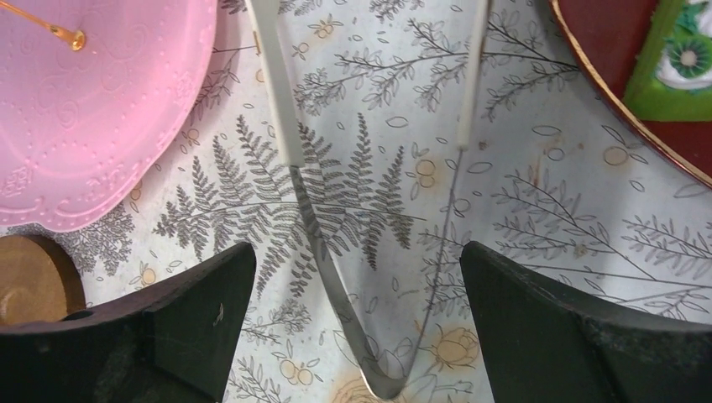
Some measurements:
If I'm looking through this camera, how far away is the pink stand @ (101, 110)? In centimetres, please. About 23.3 centimetres.
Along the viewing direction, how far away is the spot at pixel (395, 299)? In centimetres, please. About 17.3 centimetres.
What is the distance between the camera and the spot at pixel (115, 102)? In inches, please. About 9.1 inches.
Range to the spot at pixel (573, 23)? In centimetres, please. About 15.0 centimetres.
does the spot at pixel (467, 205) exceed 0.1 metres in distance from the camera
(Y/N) Y.
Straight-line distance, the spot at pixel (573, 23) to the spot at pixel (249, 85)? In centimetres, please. About 16.1 centimetres.
